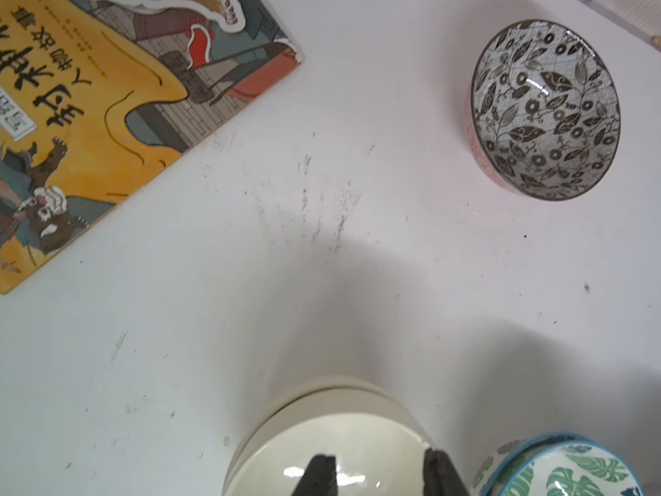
- In the wrist cam, what up/down offset separates the end effector's pointing axis from the picture book at <21, 83>? Roughly is fine. Answer in a sentence.
- Go 7 centimeters up.
- Compared with the jaws, is the picture book at <21, 83> on the left or the right? Tell me briefly.
- Left, that's it.
- From the tips of the fingers, how far forward along the approach axis is the picture book at <21, 83>? Roughly is fine. Tell me briefly.
- About 18 centimeters, forward only.
